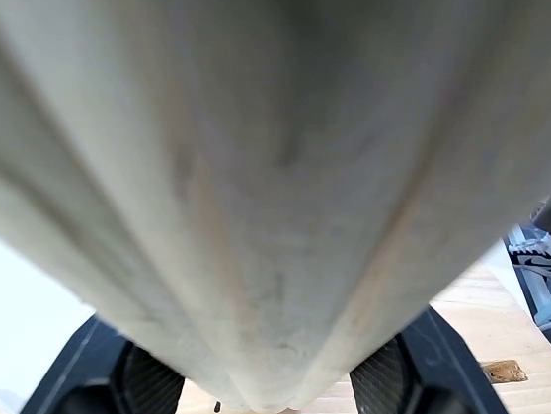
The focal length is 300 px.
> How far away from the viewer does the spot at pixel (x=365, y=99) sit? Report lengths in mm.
33
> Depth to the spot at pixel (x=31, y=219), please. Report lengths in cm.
4.1
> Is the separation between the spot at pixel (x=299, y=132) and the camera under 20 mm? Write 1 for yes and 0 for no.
0
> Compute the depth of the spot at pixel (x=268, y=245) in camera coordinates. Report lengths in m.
0.043
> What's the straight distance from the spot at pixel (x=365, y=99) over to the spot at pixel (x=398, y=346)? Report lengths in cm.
4.9
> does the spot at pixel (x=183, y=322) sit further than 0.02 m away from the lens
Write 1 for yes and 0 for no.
1
